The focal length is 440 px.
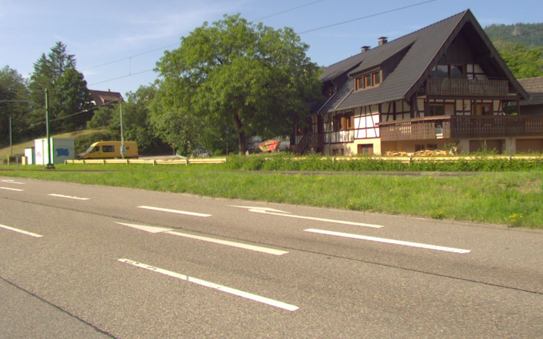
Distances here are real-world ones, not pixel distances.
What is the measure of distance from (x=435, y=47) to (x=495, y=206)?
21714 millimetres

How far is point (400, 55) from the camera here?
1235 inches

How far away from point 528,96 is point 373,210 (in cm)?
2856

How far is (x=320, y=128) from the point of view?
128 ft

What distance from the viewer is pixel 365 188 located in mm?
10984

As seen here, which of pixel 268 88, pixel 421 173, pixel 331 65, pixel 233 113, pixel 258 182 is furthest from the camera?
pixel 331 65

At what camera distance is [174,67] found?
3708 cm

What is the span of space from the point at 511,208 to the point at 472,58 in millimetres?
25394

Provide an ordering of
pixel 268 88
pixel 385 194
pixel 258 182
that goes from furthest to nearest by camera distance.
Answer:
1. pixel 268 88
2. pixel 258 182
3. pixel 385 194

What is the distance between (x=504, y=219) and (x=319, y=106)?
29.8 m

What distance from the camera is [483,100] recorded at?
101ft

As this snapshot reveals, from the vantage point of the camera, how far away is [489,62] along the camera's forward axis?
2997 cm

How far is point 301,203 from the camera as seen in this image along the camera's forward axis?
34.7 ft

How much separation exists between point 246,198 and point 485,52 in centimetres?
2445

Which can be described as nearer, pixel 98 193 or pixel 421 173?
pixel 421 173

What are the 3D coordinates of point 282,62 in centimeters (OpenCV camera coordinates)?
(89, -840, 3529)

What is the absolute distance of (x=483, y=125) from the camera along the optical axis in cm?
2574

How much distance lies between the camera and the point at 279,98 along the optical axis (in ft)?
112

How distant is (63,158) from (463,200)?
48.8 m

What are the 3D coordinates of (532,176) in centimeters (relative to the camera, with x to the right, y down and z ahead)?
(565, 14, 972)

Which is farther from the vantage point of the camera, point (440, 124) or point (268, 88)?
point (268, 88)

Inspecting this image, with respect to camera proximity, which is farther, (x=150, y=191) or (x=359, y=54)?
(x=359, y=54)

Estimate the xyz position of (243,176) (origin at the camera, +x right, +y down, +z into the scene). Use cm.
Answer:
(-91, 23, 1420)
